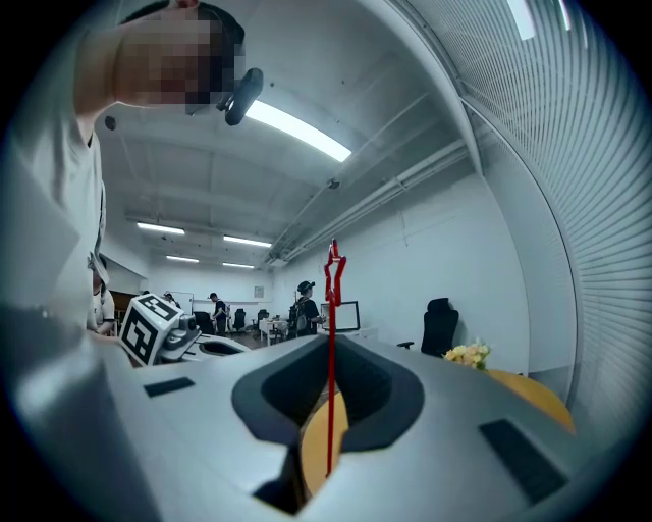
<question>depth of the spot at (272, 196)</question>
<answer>3.46 m</answer>
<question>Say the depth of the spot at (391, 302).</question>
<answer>2.43 m</answer>
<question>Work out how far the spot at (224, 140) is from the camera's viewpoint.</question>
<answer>1.89 m</answer>
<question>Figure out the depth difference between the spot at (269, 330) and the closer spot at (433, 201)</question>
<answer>2.34 m</answer>
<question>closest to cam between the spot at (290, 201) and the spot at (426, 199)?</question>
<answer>the spot at (426, 199)</answer>
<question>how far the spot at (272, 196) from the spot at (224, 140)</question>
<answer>1.68 m</answer>
